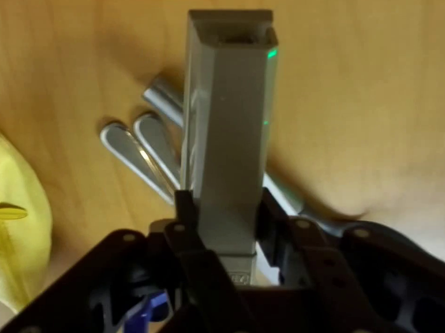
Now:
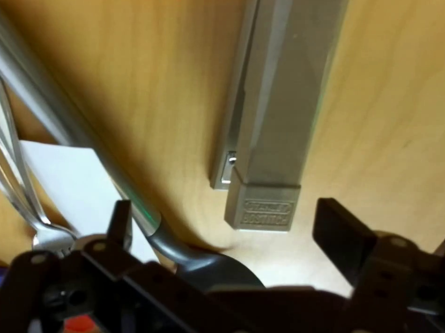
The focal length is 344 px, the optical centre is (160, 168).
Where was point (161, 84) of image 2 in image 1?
[278, 94]
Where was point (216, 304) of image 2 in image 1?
on the gripper
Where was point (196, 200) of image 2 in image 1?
[325, 178]
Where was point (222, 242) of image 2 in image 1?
[357, 210]
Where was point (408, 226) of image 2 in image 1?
out of view
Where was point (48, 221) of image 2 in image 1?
hidden
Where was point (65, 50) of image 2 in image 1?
hidden
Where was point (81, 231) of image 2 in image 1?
hidden
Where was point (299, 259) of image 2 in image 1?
[434, 208]
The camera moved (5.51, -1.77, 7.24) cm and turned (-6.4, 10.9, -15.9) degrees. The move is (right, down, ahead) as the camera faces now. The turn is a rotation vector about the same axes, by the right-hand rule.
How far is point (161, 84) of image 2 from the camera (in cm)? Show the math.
In image 1: (278, 94)
Lens distortion: small
Without the rotation = (278, 94) rotated by (6.4, -10.9, 15.9) degrees = (232, 84)
Shift in x = 232 - 161 = 71 px
Pixels from centre = 232 - 160 = 72 px
Depth = (focal length × move right - pixels from centre × move ahead) / shift = (344 × 5.51 - 72 × 7.24) / 71 = (1895.44 - 521.28) / 71 = 1374.16 / 71 = 19.4 cm
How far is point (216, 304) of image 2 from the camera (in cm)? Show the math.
In image 1: it moves with the camera, so can't triangulate
Depth ≈ 7.9 cm
